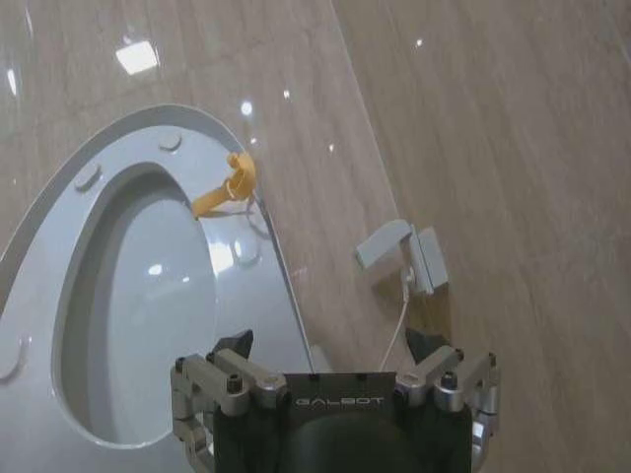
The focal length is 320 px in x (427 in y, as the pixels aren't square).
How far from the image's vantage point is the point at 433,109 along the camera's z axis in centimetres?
52.3

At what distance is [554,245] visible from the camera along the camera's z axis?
0.346 m

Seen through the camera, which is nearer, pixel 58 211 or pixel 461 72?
pixel 461 72

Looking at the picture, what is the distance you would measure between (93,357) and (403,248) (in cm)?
54.7

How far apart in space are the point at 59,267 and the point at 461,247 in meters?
0.608

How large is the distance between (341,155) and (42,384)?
653 mm

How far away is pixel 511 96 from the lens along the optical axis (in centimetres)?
35.9

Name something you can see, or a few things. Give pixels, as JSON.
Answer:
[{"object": "seat ring", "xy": [129, 326]}]

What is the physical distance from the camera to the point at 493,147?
16.01 inches

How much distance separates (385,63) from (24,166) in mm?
884

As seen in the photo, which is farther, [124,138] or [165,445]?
[124,138]

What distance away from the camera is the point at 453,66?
44.8cm

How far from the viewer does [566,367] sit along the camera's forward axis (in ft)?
1.197

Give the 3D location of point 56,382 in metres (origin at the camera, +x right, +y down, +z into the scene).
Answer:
(-0.322, 0.129, 0.392)

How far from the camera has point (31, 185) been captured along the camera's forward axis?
2.552 feet

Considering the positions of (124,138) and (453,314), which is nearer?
(124,138)

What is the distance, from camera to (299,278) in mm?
769

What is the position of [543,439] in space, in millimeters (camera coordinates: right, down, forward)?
(304, 198, 427)
